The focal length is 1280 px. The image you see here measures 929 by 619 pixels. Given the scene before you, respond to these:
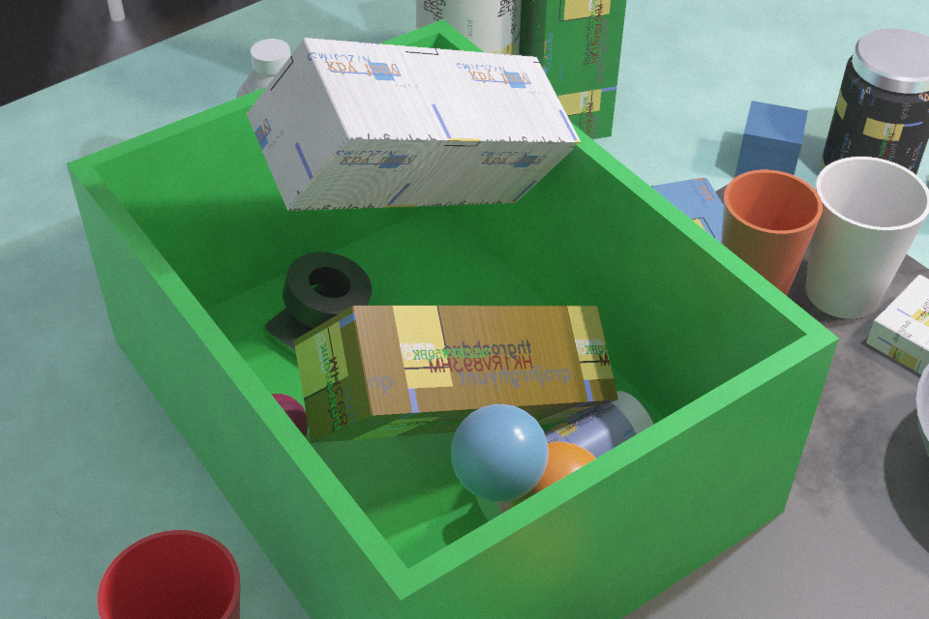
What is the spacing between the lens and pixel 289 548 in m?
0.760

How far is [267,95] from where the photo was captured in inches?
30.24

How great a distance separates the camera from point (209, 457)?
847 mm

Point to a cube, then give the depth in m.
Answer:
(771, 138), 1.057 m

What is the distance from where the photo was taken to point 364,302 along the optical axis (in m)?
0.944

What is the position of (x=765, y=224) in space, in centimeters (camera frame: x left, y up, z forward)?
(-22.9, 6.4, 96.8)

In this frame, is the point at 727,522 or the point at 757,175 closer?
the point at 727,522

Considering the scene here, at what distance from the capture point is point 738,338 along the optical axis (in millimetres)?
791

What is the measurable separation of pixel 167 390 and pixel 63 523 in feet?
0.362

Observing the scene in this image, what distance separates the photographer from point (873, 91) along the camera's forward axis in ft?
3.298

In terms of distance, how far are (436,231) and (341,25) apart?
321 millimetres

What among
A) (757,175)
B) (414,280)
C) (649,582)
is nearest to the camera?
(649,582)

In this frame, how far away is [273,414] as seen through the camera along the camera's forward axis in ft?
2.259

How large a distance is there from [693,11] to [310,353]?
2.243ft

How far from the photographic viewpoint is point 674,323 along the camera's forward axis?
0.844 metres

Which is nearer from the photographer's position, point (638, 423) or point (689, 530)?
point (689, 530)

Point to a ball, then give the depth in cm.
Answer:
(499,453), 71.6 cm

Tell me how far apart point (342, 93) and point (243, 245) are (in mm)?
257

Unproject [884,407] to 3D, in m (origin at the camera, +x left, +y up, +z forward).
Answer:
(-0.302, -0.071, 0.917)
